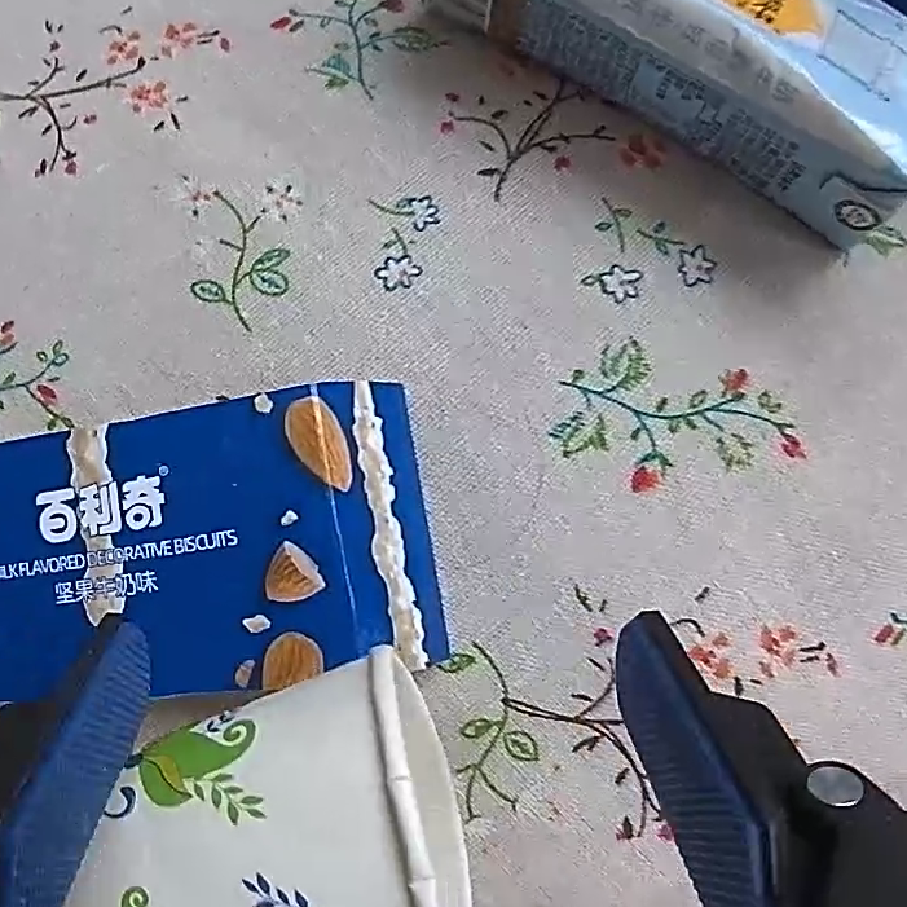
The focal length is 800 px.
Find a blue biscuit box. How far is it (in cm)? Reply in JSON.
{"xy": [260, 531], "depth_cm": 14.4}
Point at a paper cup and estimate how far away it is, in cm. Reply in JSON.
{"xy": [268, 905], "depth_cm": 9.4}
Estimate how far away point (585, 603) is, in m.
0.153
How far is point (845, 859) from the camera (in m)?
0.060
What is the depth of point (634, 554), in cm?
15.4
